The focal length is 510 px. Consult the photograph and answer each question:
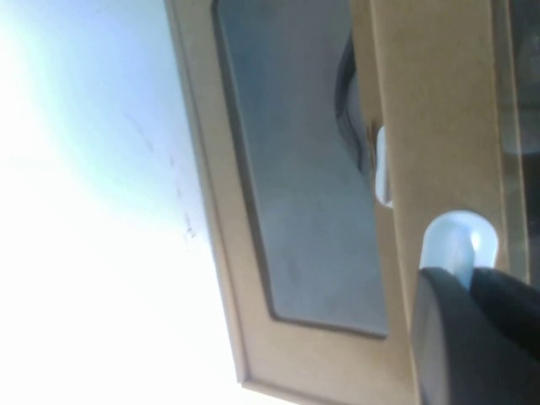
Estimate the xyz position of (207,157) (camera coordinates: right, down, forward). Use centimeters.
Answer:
(-3.2, -3.0, 29.6)

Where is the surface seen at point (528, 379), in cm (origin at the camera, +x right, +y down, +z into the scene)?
(3.6, 2.3, 7.0)

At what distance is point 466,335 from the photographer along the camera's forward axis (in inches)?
3.29

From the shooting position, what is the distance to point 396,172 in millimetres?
124

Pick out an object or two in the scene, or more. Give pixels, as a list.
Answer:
- grey window (295, 169)

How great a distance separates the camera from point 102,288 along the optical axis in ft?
0.825

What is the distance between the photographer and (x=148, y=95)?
272 millimetres

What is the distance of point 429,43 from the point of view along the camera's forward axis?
111mm

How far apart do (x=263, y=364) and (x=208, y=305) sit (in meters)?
0.051

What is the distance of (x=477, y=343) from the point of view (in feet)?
0.266

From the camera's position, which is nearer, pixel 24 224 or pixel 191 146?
pixel 24 224

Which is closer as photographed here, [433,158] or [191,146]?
[433,158]

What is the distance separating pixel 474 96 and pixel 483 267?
0.037m

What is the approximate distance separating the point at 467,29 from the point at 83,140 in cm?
18.7

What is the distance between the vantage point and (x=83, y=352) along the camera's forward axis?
9.60 inches

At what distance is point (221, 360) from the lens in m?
0.322

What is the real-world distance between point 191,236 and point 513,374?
240 millimetres

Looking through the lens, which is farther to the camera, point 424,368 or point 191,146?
point 191,146
